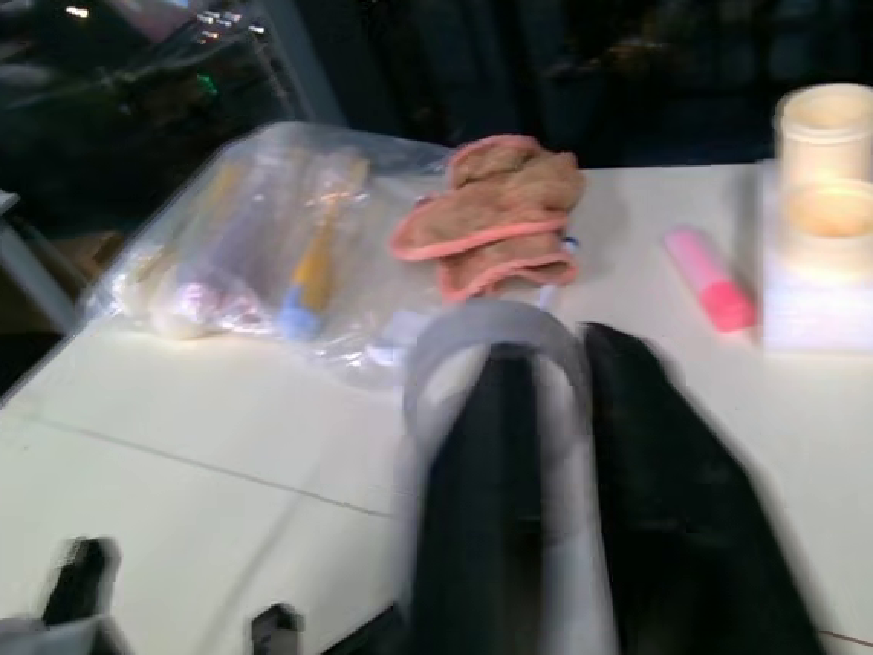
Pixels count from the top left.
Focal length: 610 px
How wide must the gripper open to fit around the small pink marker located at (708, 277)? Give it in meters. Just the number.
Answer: 0.026
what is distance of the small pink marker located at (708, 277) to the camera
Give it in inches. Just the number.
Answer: 16.5
